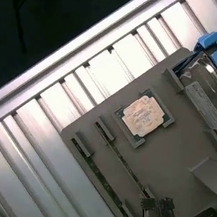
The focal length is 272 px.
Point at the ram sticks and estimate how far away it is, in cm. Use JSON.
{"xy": [120, 162], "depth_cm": 36.1}
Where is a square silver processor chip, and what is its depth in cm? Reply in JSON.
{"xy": [142, 117], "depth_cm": 35.0}
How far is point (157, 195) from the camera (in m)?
0.361
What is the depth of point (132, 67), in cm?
37.2
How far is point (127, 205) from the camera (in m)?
0.352
